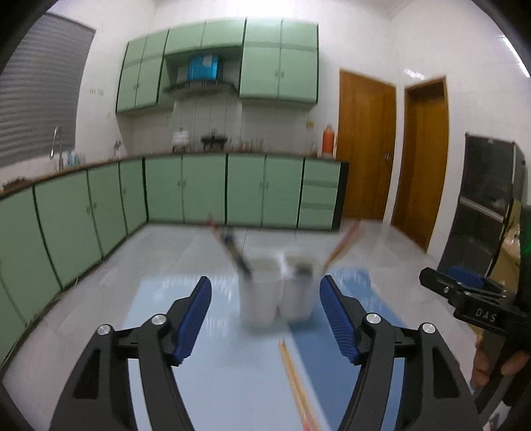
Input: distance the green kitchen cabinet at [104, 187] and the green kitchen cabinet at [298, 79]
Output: 2030 mm
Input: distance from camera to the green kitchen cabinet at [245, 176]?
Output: 1908 mm
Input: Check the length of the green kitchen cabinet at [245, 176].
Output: 701 mm
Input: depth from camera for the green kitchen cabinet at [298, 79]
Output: 1627 mm
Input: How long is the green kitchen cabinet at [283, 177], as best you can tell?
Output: 698 mm
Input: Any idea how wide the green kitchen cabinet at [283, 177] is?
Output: 351 mm
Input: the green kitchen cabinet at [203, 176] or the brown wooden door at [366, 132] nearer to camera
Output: the green kitchen cabinet
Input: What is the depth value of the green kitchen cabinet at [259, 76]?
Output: 1619 mm
